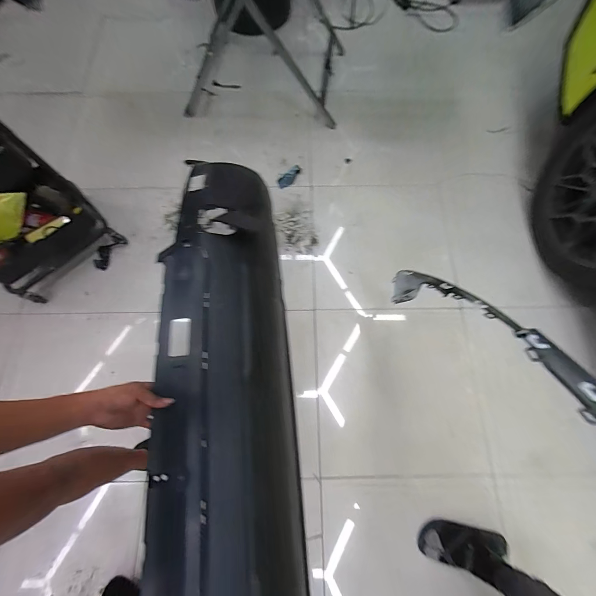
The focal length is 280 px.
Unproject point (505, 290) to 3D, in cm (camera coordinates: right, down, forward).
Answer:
(86.7, -3.0, 117.1)

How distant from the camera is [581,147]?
1026mm

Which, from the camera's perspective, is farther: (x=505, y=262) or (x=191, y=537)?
(x=505, y=262)

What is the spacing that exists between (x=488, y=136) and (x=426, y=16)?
749 millimetres

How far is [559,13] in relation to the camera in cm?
115.6

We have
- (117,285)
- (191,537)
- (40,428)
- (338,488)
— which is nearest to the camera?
(40,428)

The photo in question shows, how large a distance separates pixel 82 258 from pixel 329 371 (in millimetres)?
1214

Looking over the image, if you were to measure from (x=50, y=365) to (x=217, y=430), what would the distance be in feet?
3.235

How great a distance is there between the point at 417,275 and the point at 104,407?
78.9 centimetres

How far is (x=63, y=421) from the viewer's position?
17.12 inches

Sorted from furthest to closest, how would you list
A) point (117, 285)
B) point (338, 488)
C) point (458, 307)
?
point (117, 285), point (458, 307), point (338, 488)

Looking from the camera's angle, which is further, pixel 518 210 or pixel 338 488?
pixel 518 210

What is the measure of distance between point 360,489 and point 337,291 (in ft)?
2.363

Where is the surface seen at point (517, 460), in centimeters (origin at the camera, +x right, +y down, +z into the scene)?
(78.5, 58.1, 100.2)

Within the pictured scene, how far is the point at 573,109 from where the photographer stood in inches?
43.25

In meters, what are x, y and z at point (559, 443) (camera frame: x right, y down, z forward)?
(0.892, 0.497, 0.957)

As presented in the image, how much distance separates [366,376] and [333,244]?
2.007ft

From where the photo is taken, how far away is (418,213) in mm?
1293

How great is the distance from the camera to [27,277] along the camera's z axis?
1087 millimetres

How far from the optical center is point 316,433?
102.5 centimetres

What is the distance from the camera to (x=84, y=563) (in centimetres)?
92.8

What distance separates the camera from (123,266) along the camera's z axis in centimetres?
125.1

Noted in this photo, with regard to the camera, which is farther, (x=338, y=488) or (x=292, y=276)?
(x=292, y=276)
